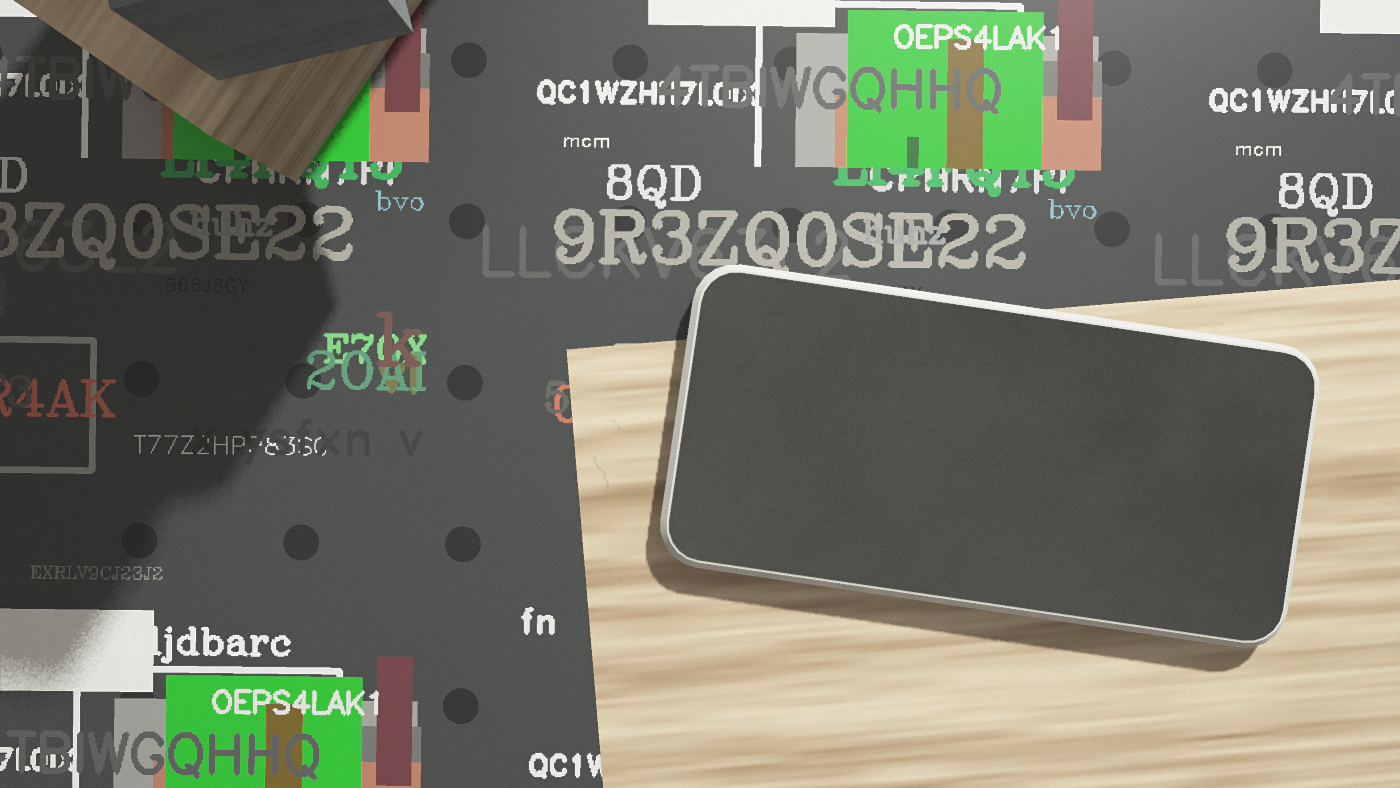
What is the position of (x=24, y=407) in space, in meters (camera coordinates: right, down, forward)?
(-0.161, 0.003, 0.265)

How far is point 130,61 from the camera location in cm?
21.9

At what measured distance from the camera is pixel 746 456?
25.7 cm

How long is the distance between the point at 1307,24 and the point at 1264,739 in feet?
0.561

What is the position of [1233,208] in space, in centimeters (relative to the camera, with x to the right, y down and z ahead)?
(12.7, -4.4, 26.6)

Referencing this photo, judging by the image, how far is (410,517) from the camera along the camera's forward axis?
0.265 m

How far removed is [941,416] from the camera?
0.257m

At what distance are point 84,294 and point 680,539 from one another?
0.153 m

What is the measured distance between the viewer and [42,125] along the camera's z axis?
26.5cm

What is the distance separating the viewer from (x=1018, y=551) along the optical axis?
25.7 centimetres

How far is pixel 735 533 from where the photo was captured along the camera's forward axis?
10.12 inches

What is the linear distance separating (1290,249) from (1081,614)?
101mm

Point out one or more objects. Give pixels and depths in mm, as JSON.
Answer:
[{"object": "phone", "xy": [989, 456], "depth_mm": 257}]

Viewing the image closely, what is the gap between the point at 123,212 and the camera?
0.265m

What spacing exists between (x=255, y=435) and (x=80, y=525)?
0.153 feet
